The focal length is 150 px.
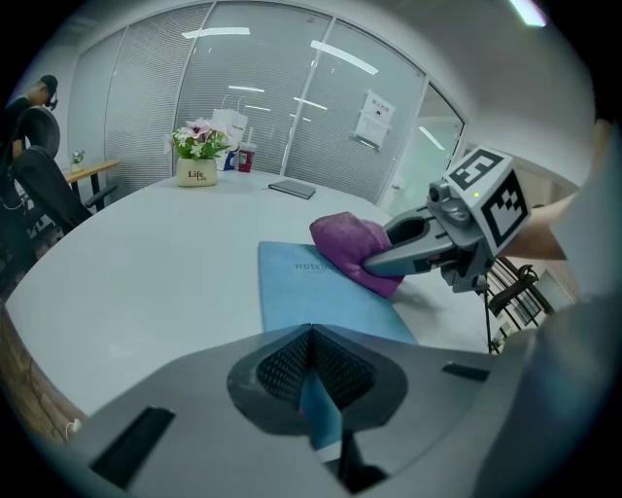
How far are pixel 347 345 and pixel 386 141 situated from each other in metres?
1.721

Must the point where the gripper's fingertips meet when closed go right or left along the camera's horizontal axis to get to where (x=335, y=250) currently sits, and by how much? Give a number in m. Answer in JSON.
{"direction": "right", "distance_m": 0.025}

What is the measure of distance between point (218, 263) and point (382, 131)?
66.52 inches

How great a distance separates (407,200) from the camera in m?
1.637

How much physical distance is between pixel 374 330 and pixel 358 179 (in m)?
1.520

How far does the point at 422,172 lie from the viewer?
1.428 m

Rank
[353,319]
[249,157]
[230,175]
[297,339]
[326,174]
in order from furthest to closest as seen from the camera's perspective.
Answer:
[326,174], [249,157], [230,175], [353,319], [297,339]

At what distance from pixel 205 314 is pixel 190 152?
41.1 centimetres

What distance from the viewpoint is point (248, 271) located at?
156 mm

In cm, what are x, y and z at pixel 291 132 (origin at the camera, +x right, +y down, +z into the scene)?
(-16.1, -99.9, 103.7)

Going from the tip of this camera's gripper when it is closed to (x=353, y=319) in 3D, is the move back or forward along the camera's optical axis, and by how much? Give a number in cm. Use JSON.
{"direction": "forward", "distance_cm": 2.5}

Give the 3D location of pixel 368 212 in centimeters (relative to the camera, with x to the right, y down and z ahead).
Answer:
(25.7, -16.9, 60.8)

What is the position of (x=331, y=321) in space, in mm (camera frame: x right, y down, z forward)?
(20, 65, 128)

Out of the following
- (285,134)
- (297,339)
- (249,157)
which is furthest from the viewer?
(285,134)

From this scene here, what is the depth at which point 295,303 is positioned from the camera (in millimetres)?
134

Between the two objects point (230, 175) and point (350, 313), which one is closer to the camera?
point (350, 313)

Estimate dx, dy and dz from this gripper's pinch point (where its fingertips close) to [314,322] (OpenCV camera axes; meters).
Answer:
(-0.004, 0.010, 0.013)

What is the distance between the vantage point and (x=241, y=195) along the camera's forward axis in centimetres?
35.5

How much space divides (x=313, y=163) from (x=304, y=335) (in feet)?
4.634

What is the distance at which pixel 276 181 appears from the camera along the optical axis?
62.7 cm

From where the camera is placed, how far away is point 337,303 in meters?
0.147

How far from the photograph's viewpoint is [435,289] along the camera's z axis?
235mm

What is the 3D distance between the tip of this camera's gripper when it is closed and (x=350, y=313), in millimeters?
46

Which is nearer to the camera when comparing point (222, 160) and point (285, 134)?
point (222, 160)

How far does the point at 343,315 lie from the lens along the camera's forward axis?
13.6 centimetres

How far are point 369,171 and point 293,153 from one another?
76.6cm

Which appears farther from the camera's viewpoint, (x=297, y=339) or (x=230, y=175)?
(x=230, y=175)
